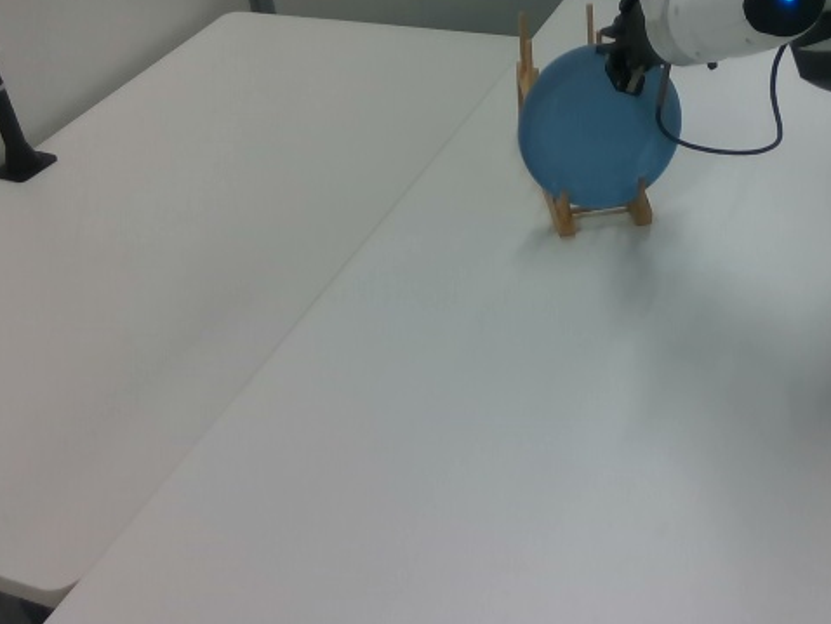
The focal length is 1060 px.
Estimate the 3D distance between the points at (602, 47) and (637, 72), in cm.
8.9
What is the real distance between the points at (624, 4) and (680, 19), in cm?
19.7
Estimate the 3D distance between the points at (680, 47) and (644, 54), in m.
0.089
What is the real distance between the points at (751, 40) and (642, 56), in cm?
19.5
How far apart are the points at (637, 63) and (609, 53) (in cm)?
7.1
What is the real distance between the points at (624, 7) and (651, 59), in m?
0.108
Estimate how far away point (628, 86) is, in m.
1.130
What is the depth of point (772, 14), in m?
0.883
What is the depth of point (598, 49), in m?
1.204
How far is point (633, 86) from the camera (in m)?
1.132
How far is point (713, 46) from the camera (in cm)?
95.2
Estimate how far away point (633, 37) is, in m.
1.075
